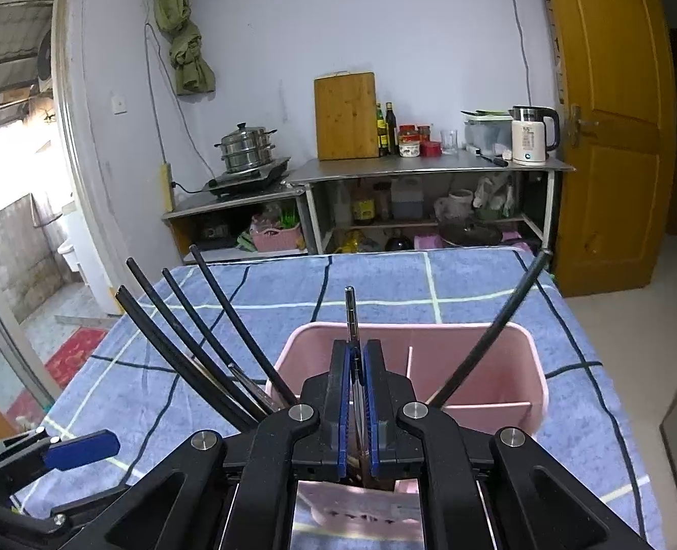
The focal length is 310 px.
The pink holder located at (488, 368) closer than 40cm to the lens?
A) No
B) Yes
B
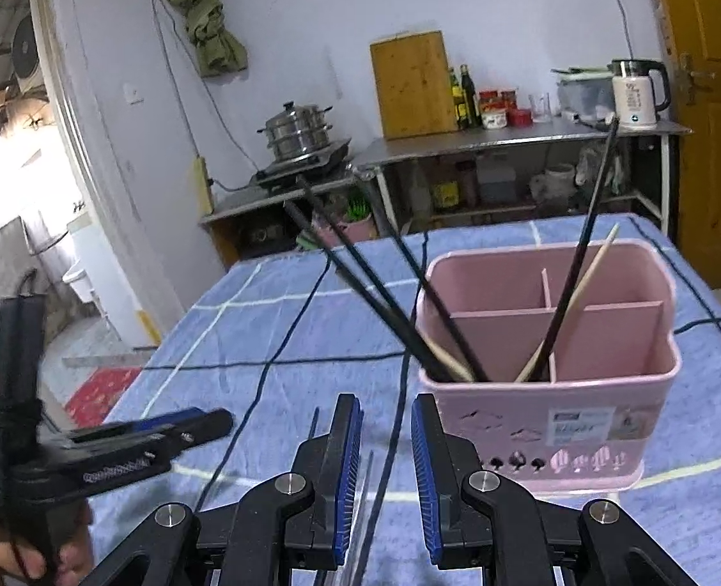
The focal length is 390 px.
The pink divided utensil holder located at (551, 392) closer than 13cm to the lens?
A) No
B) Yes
A
